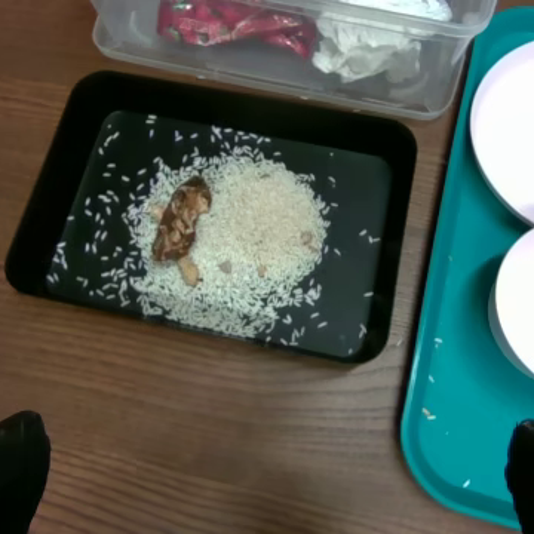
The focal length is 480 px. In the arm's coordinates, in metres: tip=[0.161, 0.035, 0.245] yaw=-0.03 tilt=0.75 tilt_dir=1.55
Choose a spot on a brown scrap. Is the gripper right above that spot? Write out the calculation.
Brown scrap: pixel (183, 223)
Going straight down, the gripper lands at: (283, 422)
Gap right in the picture ≈ -0.075 m
Gap up in the picture ≈ 0.143 m
Picture right, in the arm's axes = (cos(yaw), sin(yaw)) = (cos(-0.03), sin(-0.03)) = (1.000, -0.030)
Picture up, in the arm's axes = (-sin(yaw), cos(yaw)) = (0.030, 1.000)
Move = gap right × picture right + gap up × picture up = -0.075 × (1.000, -0.030) + 0.143 × (0.030, 1.000) = (-0.071, 0.145) m
New position = tip + move = (0.161, 0.035) + (-0.071, 0.145) = (0.090, 0.180) m
Length of the move = √((-0.071)² + 0.145²) = 0.161 m
Lined up (within 0.02 m)? 0.161 ≥ 0.02, so no
